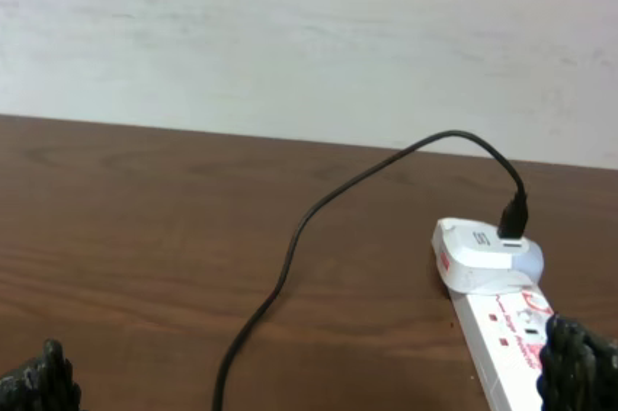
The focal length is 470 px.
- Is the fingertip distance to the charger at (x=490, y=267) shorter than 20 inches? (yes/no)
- yes
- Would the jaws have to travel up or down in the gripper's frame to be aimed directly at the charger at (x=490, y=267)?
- down
